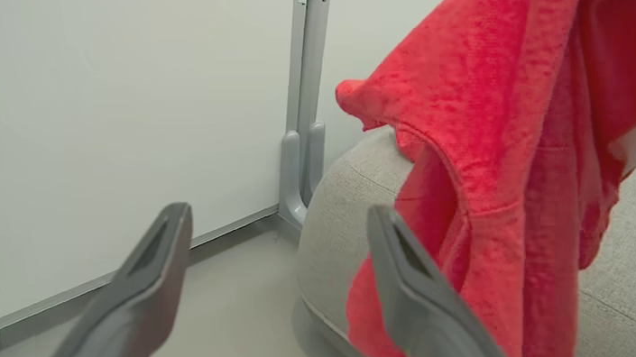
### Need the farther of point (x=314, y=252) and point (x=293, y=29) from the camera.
point (x=293, y=29)

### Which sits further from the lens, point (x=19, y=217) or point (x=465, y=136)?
point (x=19, y=217)

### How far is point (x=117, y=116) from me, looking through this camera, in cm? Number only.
57.9

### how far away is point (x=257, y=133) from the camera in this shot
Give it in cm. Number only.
77.9

